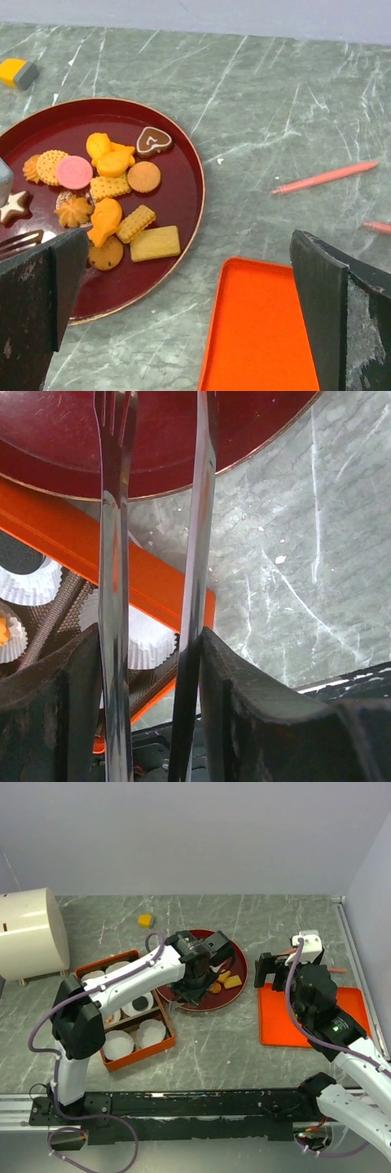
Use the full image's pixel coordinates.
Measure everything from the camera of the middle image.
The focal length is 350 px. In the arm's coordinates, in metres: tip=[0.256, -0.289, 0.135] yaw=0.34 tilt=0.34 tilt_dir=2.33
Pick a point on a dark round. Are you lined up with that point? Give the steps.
Dark round: pixel (15, 551)
Going straight down, the gripper lands at: (183, 519)
Error right in the image: about -0.128 m
Error up in the image: about -0.029 m
Image right, in the arm's axes = (cos(yaw), sin(yaw)) = (cos(0.34), sin(0.34)) = (0.943, 0.333)
Image up, in the arm's axes = (-sin(yaw), cos(yaw)) = (-0.333, 0.943)
Move = error right * image right + error up * image up = -0.128 * (0.943, 0.333) + (-0.029) * (-0.333, 0.943) = (-0.111, -0.070) m
Target = tip + move = (0.256, -0.289) + (-0.111, -0.070) = (0.145, -0.359) m
Length of the move = sqrt((-0.111)^2 + (-0.070)^2) = 0.131 m
Lined up (within 0.02 m)? 0.131 >= 0.02, so no
